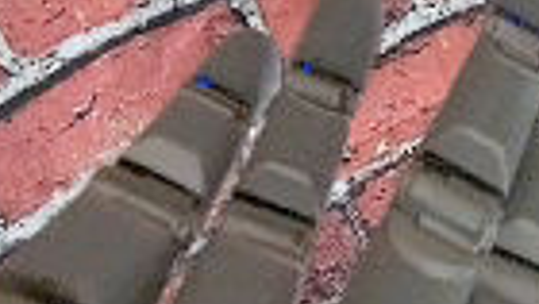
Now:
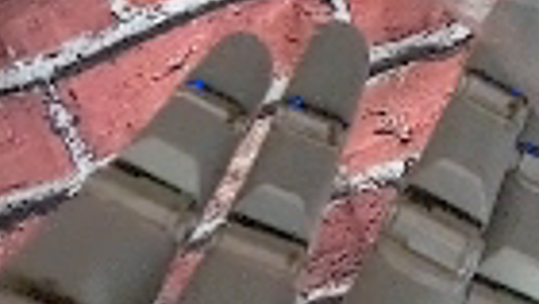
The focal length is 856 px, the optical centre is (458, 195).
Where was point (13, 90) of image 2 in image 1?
out of view
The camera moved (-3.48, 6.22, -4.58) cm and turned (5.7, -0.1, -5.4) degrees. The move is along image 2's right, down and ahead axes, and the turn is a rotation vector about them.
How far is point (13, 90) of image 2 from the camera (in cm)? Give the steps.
Match in image 1: out of view, so can't triangulate
Depth: about 51.8 cm
